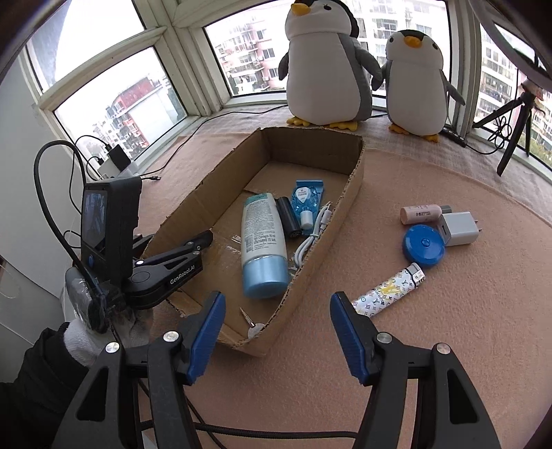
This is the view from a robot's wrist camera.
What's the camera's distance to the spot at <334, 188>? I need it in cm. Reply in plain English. As far as I can tell, the spot at <334, 188> is 26.6 cm from the camera.
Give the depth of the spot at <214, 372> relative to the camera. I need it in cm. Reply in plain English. From the viewpoint of this photo, the spot at <214, 372> is 18.0 cm away.
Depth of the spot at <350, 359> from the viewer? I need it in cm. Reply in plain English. From the lens, the spot at <350, 359> is about 7.4 cm away.
